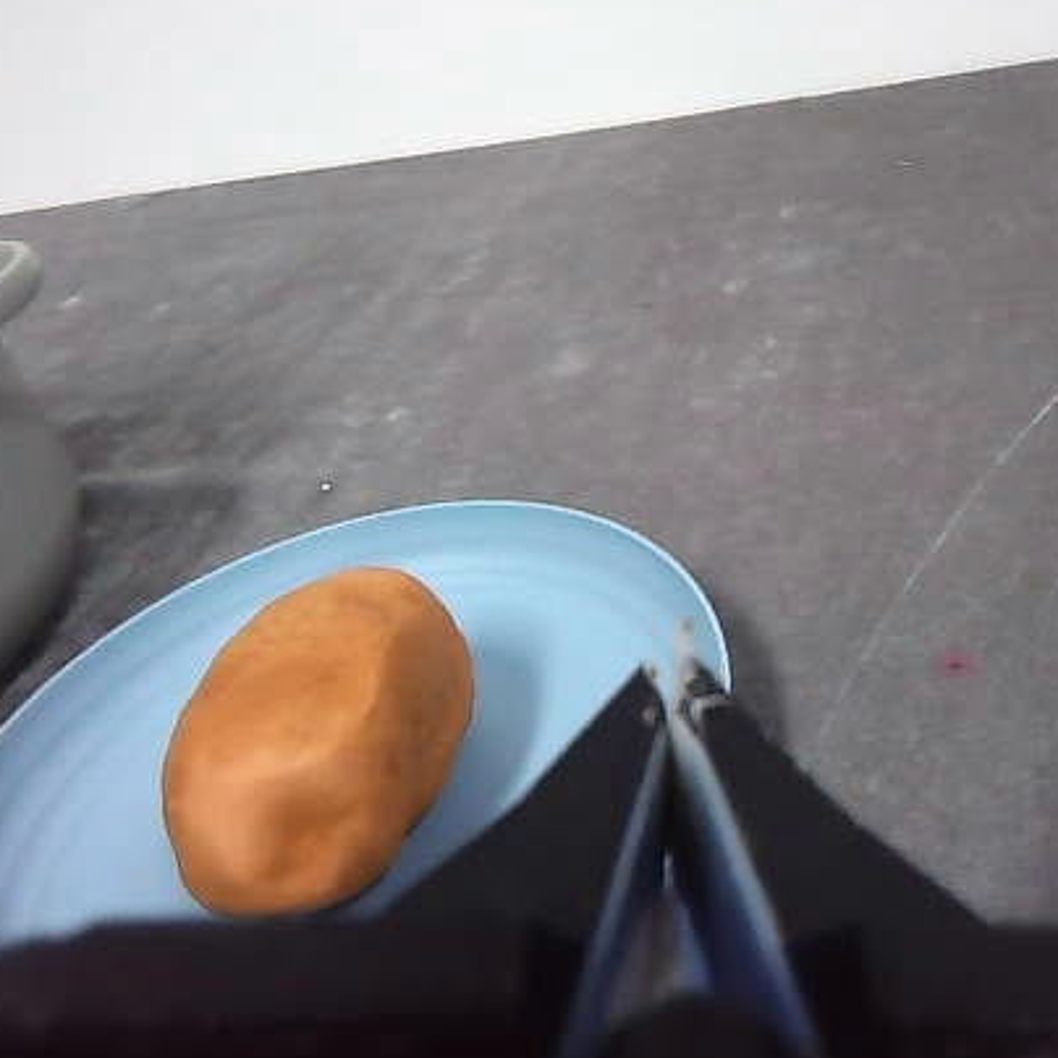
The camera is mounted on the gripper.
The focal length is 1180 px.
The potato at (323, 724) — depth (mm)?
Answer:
248 millimeters
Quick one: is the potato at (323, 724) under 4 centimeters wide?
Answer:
no
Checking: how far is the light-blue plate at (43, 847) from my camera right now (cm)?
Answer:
29.9 centimeters
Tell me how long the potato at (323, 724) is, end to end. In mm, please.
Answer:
84 millimeters
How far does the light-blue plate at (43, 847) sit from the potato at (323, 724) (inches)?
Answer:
4.2 inches
